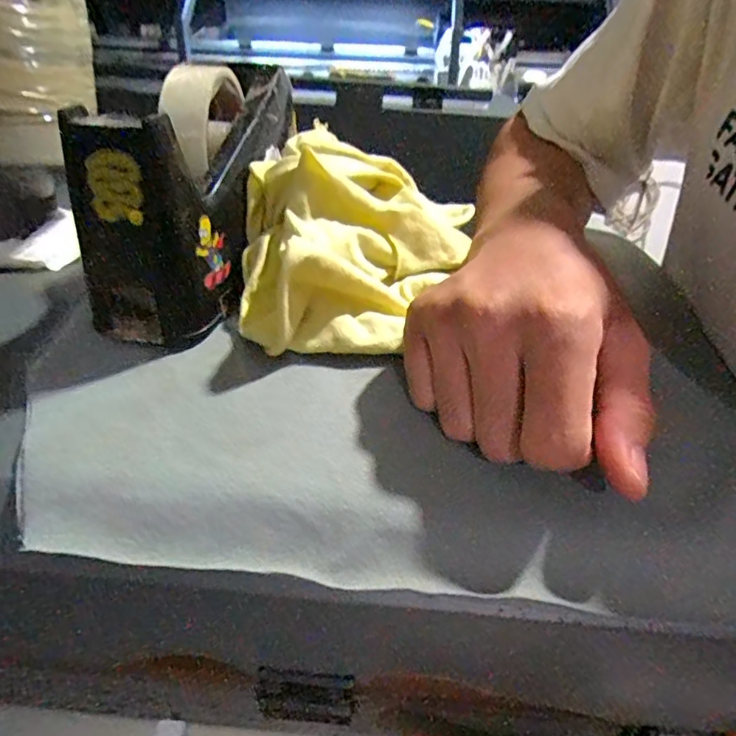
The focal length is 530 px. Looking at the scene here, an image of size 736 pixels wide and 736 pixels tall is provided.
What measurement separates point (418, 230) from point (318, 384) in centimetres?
10.7

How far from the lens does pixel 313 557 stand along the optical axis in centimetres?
18.9

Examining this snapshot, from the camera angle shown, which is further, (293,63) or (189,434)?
(293,63)

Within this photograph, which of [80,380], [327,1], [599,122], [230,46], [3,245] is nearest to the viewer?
[80,380]

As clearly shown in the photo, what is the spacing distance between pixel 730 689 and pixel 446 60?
1.73 m

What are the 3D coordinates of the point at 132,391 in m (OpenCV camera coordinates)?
(-0.105, 0.010, 0.235)

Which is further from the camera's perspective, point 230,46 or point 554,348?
point 230,46

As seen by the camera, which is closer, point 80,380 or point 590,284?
point 590,284

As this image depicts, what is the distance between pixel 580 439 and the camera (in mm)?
178

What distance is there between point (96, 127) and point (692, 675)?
13.20 inches

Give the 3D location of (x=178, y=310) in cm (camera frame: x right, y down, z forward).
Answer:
(-9.3, -2.8, 25.7)

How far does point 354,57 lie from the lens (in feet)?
5.30

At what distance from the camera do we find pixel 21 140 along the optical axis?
278mm

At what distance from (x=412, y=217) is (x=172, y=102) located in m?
0.14

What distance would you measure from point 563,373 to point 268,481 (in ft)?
0.38

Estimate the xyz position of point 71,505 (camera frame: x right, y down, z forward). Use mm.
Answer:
(-110, 51, 195)

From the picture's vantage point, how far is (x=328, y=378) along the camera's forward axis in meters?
0.25

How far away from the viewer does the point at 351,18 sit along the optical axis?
157.5 cm

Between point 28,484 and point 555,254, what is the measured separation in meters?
0.23

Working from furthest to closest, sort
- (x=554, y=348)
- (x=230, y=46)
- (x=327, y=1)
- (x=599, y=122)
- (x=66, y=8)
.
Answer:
1. (x=230, y=46)
2. (x=327, y=1)
3. (x=599, y=122)
4. (x=66, y=8)
5. (x=554, y=348)

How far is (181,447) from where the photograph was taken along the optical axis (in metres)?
0.21

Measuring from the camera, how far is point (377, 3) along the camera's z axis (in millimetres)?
1602

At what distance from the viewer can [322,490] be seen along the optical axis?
0.662 feet
